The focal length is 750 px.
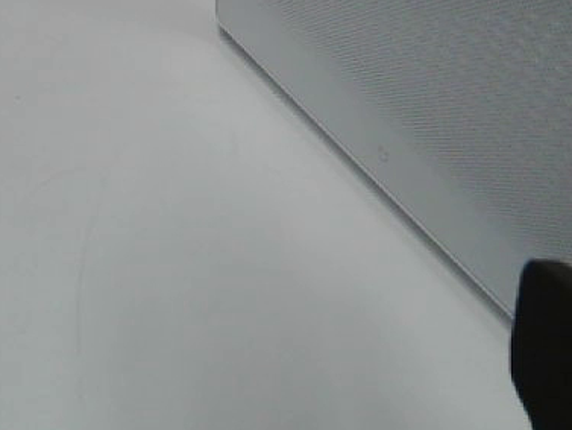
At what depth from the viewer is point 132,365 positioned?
391mm

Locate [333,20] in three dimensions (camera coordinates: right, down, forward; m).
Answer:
(0.027, -0.112, 0.428)

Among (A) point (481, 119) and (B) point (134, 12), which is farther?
(B) point (134, 12)

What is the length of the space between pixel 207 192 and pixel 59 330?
0.123 m

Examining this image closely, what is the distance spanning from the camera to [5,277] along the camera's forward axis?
1.359ft

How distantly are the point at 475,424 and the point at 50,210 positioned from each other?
0.264 metres

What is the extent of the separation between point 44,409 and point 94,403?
0.081 ft

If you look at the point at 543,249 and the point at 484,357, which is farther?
the point at 484,357

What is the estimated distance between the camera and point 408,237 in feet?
1.491

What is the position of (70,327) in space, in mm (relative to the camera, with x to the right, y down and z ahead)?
(-116, 60, 400)

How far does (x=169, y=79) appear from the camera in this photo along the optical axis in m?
0.519

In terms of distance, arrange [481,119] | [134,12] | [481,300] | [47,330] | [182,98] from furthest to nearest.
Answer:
[134,12], [182,98], [481,300], [47,330], [481,119]

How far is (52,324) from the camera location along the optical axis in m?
0.400

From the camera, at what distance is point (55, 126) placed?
1.589 feet

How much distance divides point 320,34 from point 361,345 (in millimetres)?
181

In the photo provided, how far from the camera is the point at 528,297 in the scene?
0.401ft

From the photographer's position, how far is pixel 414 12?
0.370m

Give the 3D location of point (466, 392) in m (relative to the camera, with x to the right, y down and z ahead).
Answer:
(0.092, 0.090, 0.400)

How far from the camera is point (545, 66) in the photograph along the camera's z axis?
321mm

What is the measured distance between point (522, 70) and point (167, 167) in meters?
0.228

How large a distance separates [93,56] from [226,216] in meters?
0.171

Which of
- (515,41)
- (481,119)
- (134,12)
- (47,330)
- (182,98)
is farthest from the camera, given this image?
(134,12)

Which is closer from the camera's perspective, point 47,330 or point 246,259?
point 47,330
